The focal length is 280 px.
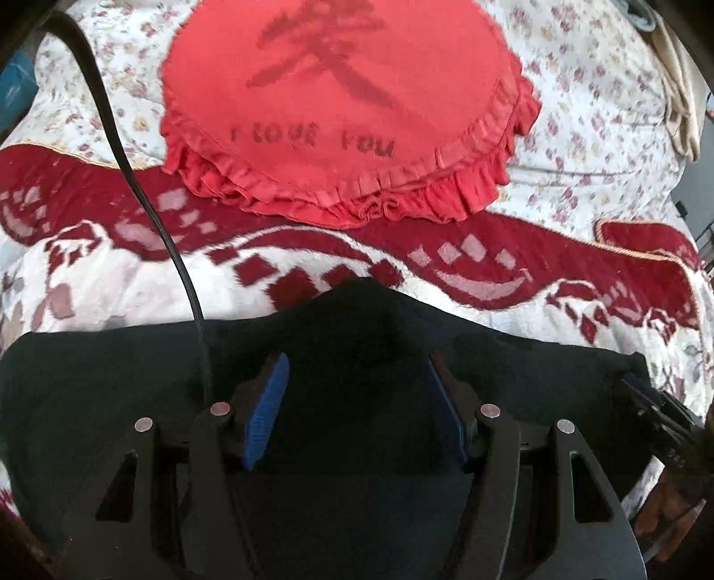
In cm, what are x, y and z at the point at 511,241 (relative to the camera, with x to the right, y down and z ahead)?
(15.4, -5.0, 23.5)

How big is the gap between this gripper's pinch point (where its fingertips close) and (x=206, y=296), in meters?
0.099

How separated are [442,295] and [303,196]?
0.130m

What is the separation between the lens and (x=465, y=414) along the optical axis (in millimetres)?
75

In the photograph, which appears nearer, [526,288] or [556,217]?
[526,288]

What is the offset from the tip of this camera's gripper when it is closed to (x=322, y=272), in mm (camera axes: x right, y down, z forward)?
(-20, -47, 45)

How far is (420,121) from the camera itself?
190mm

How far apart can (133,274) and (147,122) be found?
26.0 centimetres

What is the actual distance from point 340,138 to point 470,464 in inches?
8.39

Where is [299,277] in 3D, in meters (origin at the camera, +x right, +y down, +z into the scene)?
(-0.034, -0.009, 0.171)

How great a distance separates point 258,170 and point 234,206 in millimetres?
35

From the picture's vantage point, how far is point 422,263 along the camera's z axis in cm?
19.9

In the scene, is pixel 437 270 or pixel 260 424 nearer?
pixel 260 424

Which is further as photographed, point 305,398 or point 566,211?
point 566,211

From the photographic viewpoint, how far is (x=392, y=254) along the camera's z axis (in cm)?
19.6

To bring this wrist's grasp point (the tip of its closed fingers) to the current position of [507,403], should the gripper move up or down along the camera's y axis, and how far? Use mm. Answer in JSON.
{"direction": "down", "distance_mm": 24}

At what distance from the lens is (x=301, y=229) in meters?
0.194

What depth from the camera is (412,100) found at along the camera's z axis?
7.07 inches

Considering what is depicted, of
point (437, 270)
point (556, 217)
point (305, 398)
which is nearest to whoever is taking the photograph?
point (305, 398)

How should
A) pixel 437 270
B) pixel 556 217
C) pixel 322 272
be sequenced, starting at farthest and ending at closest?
1. pixel 556 217
2. pixel 437 270
3. pixel 322 272

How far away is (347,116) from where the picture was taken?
179 millimetres

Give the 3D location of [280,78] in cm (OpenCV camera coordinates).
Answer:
(-5.7, -16.4, 15.9)

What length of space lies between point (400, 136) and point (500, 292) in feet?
0.485

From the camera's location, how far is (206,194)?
7.96 inches

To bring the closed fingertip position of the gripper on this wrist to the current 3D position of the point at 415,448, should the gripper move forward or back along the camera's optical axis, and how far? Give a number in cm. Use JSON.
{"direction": "back", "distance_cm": 2.4}

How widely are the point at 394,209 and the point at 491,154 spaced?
0.422 feet

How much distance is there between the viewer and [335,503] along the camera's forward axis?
87mm
